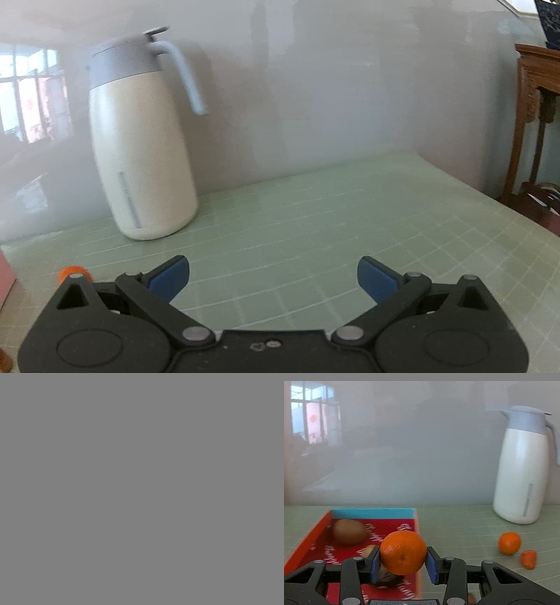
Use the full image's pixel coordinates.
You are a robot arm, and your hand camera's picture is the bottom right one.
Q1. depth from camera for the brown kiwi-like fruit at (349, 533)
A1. Its depth is about 10.9 inches.

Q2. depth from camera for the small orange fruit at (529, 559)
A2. Its depth is about 9.5 inches.

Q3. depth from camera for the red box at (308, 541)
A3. Its depth is about 8.8 inches.

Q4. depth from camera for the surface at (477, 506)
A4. Its depth is about 18.1 inches.

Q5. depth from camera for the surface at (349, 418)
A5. Its depth is about 16.5 inches.

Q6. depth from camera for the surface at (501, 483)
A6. Its depth is about 15.0 inches.

